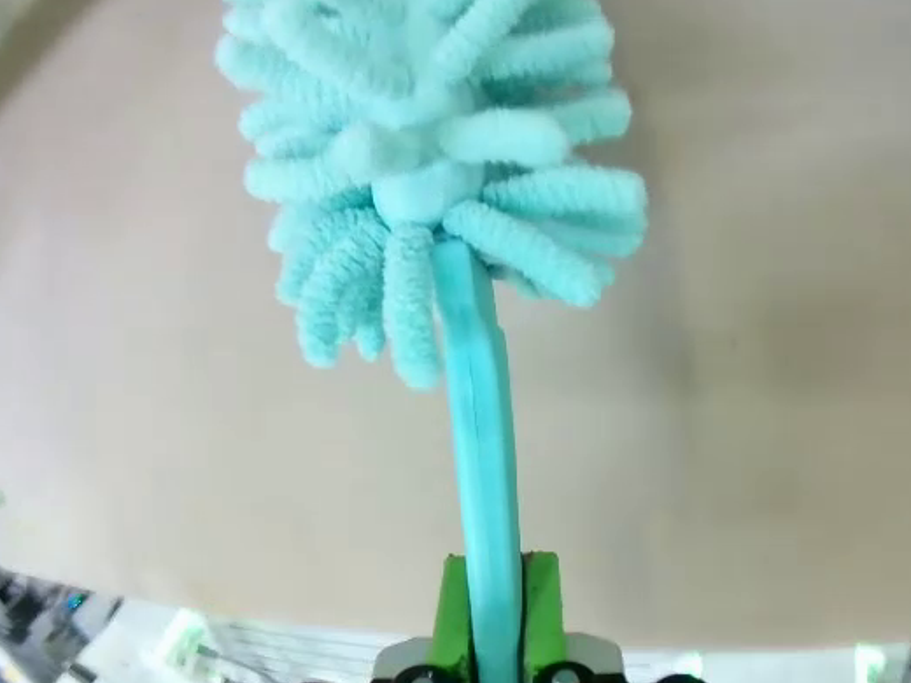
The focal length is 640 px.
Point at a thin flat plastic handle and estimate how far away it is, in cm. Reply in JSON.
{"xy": [486, 499], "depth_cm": 11.0}
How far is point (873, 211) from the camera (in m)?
0.180
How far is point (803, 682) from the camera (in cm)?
39.6
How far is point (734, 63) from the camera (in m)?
0.171
